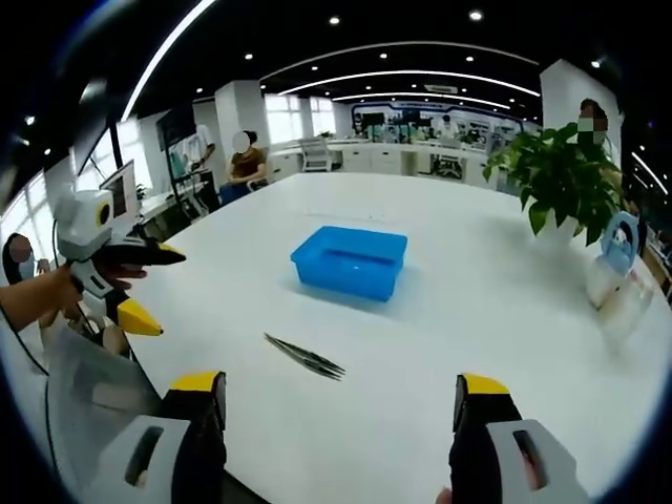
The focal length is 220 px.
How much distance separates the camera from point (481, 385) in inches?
2.93

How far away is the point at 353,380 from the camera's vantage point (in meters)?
0.23

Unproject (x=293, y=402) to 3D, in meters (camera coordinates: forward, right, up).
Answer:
(0.206, -0.050, -0.147)

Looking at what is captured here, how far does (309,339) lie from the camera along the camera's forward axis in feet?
0.91

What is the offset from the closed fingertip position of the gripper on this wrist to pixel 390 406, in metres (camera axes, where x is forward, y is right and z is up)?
(0.068, 0.049, -0.083)

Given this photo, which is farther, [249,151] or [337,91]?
[337,91]

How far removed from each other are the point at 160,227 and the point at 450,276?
268.1cm

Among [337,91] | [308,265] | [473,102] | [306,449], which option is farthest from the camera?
[337,91]

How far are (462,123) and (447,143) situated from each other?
169.7 cm

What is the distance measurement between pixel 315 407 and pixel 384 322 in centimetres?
14.5

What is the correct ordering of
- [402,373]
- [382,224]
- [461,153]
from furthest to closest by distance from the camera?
[461,153] > [382,224] > [402,373]

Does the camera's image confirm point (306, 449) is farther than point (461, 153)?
No

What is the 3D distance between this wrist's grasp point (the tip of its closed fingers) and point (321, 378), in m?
0.12

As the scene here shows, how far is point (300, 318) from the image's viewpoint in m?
0.31

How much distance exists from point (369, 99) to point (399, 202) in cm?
594.2

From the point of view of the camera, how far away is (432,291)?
32.9 cm

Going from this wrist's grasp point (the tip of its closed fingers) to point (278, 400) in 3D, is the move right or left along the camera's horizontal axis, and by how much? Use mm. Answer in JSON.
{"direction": "left", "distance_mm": 71}

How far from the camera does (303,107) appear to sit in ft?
14.80

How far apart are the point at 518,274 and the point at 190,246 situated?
83.7cm

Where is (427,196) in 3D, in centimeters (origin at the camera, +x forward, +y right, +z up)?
(70.0, 30.9, 24.8)

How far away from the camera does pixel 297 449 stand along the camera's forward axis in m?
0.16

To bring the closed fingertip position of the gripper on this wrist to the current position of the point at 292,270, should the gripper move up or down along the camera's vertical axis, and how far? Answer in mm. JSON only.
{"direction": "up", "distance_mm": 57}

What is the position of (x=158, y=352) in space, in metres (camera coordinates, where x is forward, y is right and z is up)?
(0.254, -0.298, -0.139)

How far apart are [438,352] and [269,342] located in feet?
0.72

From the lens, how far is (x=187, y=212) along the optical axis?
179.1 centimetres

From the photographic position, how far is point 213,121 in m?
3.05
